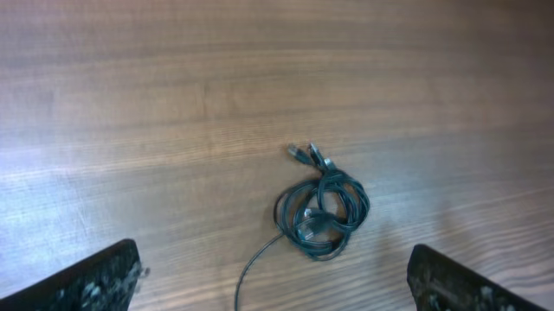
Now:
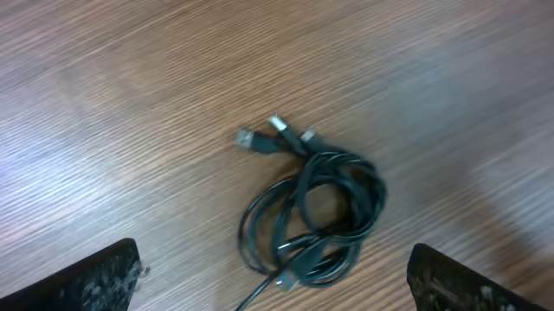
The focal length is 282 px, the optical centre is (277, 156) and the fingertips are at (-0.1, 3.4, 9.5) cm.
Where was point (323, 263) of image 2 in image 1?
[326, 243]
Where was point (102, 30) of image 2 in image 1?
[232, 74]
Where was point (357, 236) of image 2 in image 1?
[349, 226]
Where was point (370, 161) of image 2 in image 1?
[361, 185]
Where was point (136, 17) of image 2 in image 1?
[251, 73]
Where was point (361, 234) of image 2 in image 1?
[351, 226]
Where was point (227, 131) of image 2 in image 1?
[282, 144]
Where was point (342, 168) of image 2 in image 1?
[344, 185]
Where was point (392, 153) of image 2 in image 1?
[375, 187]
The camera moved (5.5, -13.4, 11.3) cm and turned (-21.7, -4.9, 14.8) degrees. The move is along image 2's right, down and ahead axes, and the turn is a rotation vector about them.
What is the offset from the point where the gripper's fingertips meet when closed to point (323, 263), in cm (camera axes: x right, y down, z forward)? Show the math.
In image 1: (326, 243)
Lens distortion: small
Corrected for the turn = (326, 243) rotated by (21.7, 4.9, -14.8) degrees = (356, 117)
Shift in y = 117 - 263 = -146 px
Pixels from centre = 117 - 156 = -39 px
Depth = (focal length * move down - pixels from centre * move ahead) / shift = (282 * (-13.4) - (-39) * 11.3) / (-146) = (-3778.8 - (-440.7)) / (-146) = -3338.1 / (-146) = 22.9 cm
Right of the camera = (x - centre x) * depth / focal length = (323 - 277) * 22.9 / 282 = 3.7 cm
Down from the camera = (y - centre y) * depth / focal length = (263 - 156) * 22.9 / 282 = 8.7 cm
Offset = (right, down, depth) - fingertips = (3.7, 8.7, 22.9) - (-0.1, 3.4, 9.5) = (3.8, 5.3, 13.4) cm
Between the fingers? no
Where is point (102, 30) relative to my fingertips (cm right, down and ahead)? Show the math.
In image 1: (232, 74)
Lens distortion: small
Corrected for the turn = (232, 74) rotated by (21.7, 4.9, -14.8) degrees = (211, -44)
Shift in x = 211 - 102 = 109 px
Pixels from centre = 211 - 277 = -66 px
Depth = (focal length * move right - pixels from centre * move ahead) / shift = (282 * 5.5 - (-66) * 11.3) / 109 = (1551 - (-745.8)) / 109 = 2296.8 / 109 = 21.1 cm
Right of the camera ≈ -13.3 cm
Down from the camera ≈ -9.6 cm
Offset = (right, down, depth) - fingertips = (-13.3, -9.6, 21.1) - (-0.1, 3.4, 9.5) = (-13.2, -13.0, 11.6) cm
Between the fingers? no
